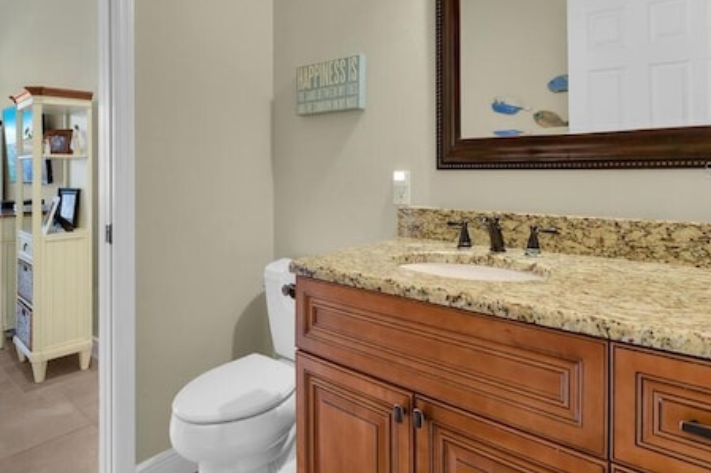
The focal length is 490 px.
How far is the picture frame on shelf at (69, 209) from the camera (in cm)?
302.1
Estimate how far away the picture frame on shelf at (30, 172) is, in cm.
341.3
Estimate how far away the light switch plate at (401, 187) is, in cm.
180.0
